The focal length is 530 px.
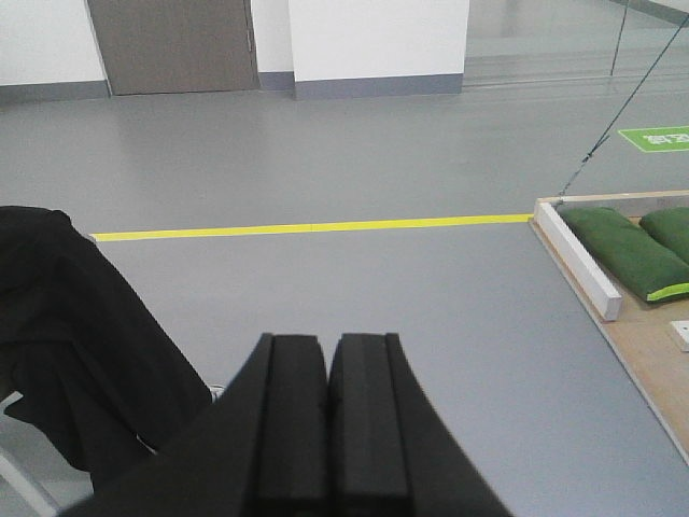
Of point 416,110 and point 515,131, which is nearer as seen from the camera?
point 515,131

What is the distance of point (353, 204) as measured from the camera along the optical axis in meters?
2.049

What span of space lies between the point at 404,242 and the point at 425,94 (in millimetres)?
1607

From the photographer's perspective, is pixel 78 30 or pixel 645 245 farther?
pixel 78 30

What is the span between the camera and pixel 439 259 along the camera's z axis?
66.91 inches

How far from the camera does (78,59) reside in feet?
10.866

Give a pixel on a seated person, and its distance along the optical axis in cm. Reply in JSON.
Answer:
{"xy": [75, 324], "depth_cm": 72.0}

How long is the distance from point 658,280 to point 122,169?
7.045 feet

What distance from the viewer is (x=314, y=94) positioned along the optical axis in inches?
124.35

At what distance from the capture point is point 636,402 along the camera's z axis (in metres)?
1.186

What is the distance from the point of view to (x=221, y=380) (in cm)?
131.5

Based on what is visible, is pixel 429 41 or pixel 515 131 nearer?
pixel 515 131

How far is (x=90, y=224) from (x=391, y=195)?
1160 millimetres

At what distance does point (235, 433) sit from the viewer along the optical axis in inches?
3.47

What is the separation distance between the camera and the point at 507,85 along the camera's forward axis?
123.36 inches

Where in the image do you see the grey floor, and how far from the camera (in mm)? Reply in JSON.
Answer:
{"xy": [377, 162], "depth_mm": 2370}

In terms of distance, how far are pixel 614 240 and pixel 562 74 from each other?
197.1 cm

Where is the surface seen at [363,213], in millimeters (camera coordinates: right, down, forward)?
(125, -77, 1986)

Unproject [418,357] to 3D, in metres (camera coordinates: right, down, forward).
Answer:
(0.222, 0.310, 1.342)
